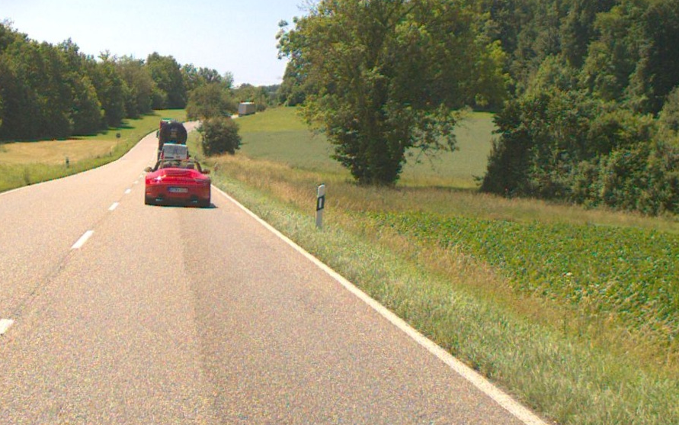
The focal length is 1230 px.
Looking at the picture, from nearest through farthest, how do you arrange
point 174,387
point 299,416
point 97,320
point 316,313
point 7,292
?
point 299,416 < point 174,387 < point 97,320 < point 316,313 < point 7,292

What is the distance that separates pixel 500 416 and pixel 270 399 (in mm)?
1399

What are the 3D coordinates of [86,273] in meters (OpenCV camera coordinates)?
(-3.13, 0.73, 15.07)

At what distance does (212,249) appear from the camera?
63.8 ft

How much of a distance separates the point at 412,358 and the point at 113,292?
15.3 ft

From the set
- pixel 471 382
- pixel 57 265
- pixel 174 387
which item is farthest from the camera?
pixel 57 265

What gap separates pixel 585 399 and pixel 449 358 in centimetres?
192

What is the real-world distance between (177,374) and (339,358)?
1447mm

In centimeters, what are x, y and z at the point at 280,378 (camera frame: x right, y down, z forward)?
(-41, 108, 854)

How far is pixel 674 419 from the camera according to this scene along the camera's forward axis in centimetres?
711

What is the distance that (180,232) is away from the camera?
23.1m

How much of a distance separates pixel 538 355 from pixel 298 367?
177 centimetres

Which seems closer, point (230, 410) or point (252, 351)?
point (230, 410)

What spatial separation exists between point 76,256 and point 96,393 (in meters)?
9.88

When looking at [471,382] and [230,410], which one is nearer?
[230,410]

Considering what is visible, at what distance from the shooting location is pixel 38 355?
29.7 feet

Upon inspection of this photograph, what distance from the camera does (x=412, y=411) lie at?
24.9ft

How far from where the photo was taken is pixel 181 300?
1268cm

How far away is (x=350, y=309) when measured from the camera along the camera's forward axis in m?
12.5

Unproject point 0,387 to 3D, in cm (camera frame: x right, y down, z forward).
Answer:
(-218, 109, 782)

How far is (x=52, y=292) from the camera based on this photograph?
13.1 m

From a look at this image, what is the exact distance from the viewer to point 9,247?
726 inches

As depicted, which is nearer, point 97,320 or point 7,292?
point 97,320
